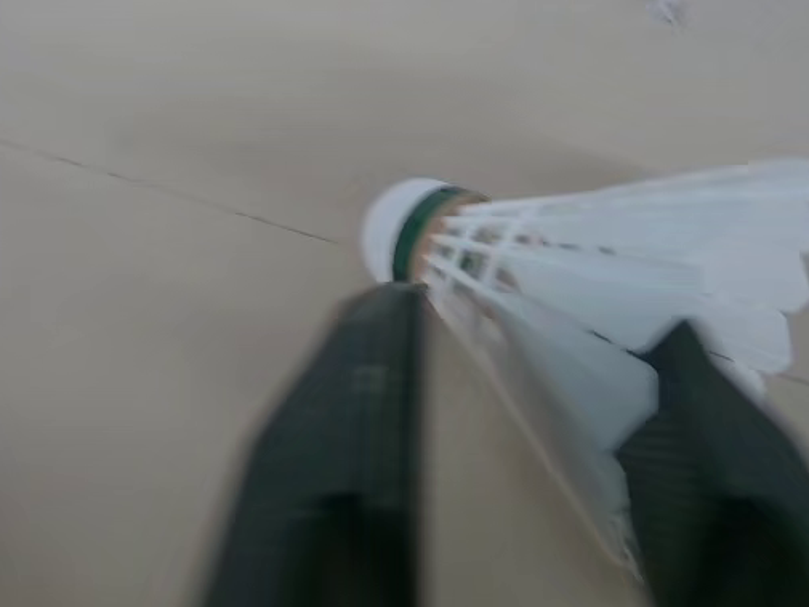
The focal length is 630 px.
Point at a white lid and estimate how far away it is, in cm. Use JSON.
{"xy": [393, 209], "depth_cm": 11.7}
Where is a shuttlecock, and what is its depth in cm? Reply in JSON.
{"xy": [556, 289], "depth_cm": 8.8}
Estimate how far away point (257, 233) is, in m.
0.128
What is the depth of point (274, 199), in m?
0.134
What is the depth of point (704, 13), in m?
0.171
